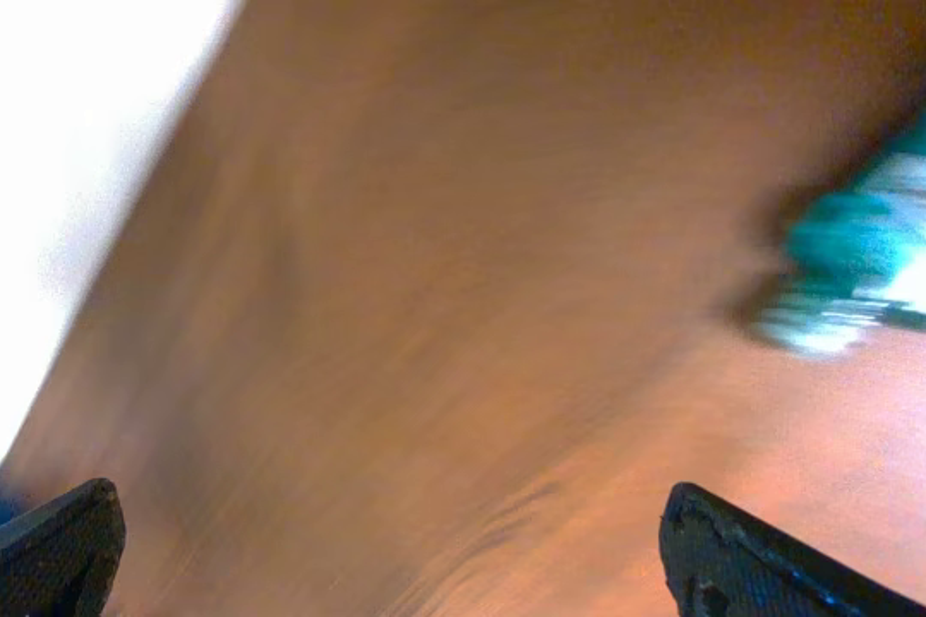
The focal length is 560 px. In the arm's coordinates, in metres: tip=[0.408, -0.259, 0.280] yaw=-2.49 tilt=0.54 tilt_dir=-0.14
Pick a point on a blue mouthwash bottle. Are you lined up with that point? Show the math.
Blue mouthwash bottle: at (865, 242)
Going straight down, the gripper lands at: (564, 342)
Error right in the picture: about 0.142 m
Error up in the picture: about 0.060 m
Picture right, in the arm's axes = (cos(yaw), sin(yaw)) = (cos(-2.49), sin(-2.49)) = (-0.795, -0.606)
Picture up, in the arm's axes = (-sin(yaw), cos(yaw)) = (0.606, -0.795)
Move = error right * picture right + error up * picture up = 0.142 * (-0.795, -0.606) + 0.060 * (0.606, -0.795) = (-0.077, -0.134) m
Target = tip + move = (0.408, -0.259) + (-0.077, -0.134) = (0.331, -0.393) m
Distance to move = sqrt((-0.077)^2 + (-0.134)^2) = 0.155 m
Lined up (within 0.02 m)? 0.155 >= 0.02, so no
